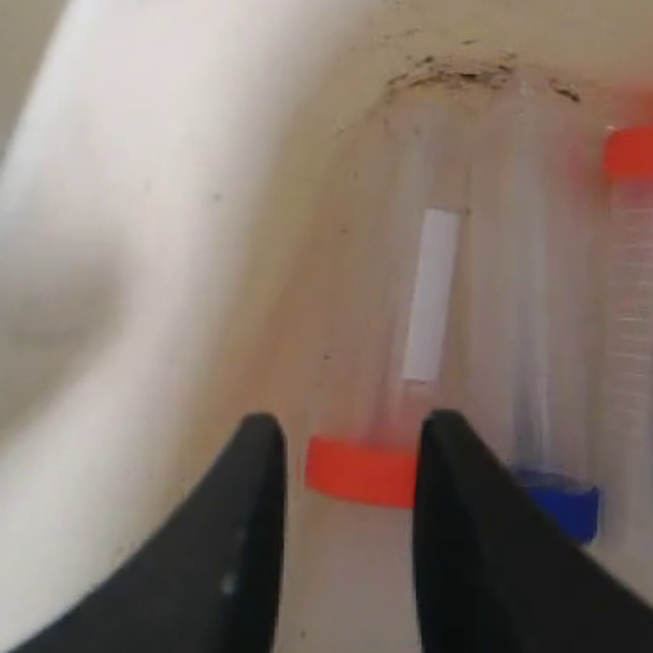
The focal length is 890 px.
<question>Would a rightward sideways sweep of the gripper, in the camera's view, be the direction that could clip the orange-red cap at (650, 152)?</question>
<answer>Yes.</answer>
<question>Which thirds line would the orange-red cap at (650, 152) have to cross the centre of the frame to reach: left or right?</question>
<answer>Left.</answer>
